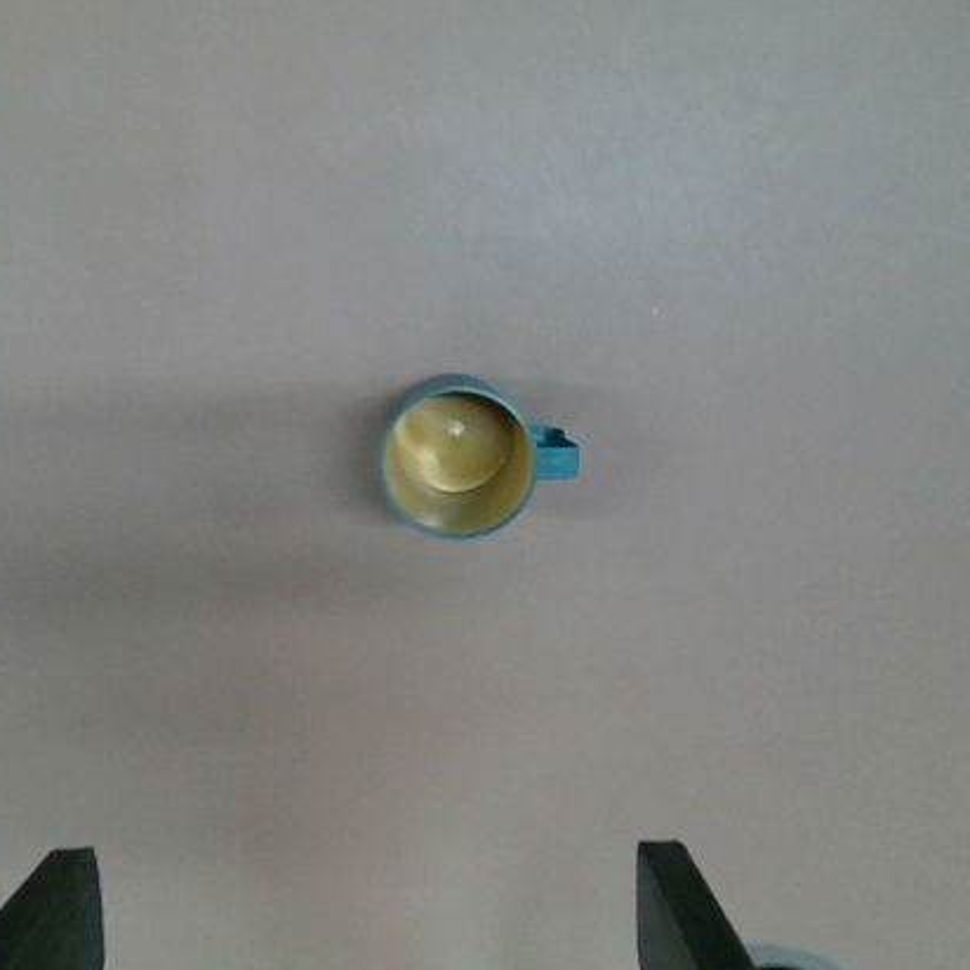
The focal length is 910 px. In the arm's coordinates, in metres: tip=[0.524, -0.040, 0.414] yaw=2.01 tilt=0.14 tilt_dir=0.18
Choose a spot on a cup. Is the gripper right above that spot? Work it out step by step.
Cup: at (467, 464)
Going straight down, the gripper lands at: (428, 456)
Gap right in the picture ≈ 0.025 m
Gap up in the picture ≈ -0.005 m
Picture right, in the arm's axes = (cos(yaw), sin(yaw)) = (cos(2.01), sin(2.01)) = (-0.425, 0.905)
Picture up, in the arm's axes = (-sin(yaw), cos(yaw)) = (-0.905, -0.425)
Move = gap right · picture right + gap up · picture up = 0.025 · (-0.425, 0.905) + (-0.005) · (-0.905, -0.425) = (-0.006, 0.025) m
New position = tip + move = (0.524, -0.040) + (-0.006, 0.025) = (0.518, -0.015) m
Distance to move = √((-0.006)² + 0.025²) = 0.026 m
Lined up (within 0.02 m)? 0.026 ≥ 0.02, so no
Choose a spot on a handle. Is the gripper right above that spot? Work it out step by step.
Handle: at (556, 453)
Going straight down, the gripper lands at: (428, 456)
Gap right in the picture ≈ 0.073 m
Gap up in the picture ≈ 0.013 m
Picture right, in the arm's axes = (cos(yaw), sin(yaw)) = (cos(2.01), sin(2.01)) = (-0.425, 0.905)
Picture up, in the arm's axes = (-sin(yaw), cos(yaw)) = (-0.905, -0.425)
Move = gap right · picture right + gap up · picture up = 0.073 · (-0.425, 0.905) + 0.013 · (-0.905, -0.425) = (-0.043, 0.061) m
New position = tip + move = (0.524, -0.040) + (-0.043, 0.061) = (0.481, 0.021) m
Distance to move = √((-0.043)² + 0.061²) = 0.075 m
Lined up (within 0.02 m)? 0.075 ≥ 0.02, so no
